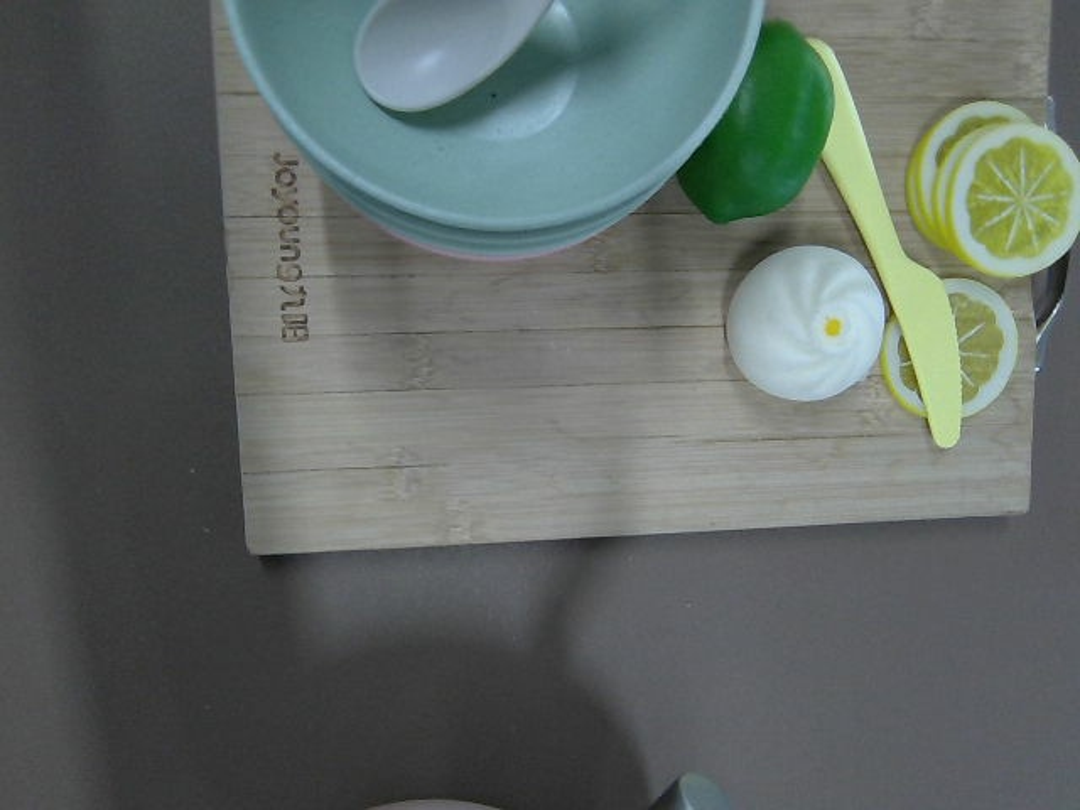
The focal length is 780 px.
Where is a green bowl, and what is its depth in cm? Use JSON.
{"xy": [616, 88], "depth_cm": 24.0}
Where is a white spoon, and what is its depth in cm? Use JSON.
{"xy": [426, 51], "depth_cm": 23.1}
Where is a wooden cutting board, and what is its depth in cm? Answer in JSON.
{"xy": [429, 400], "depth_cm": 31.0}
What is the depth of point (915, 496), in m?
0.336
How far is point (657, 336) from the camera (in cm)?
31.6
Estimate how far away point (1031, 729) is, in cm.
37.0
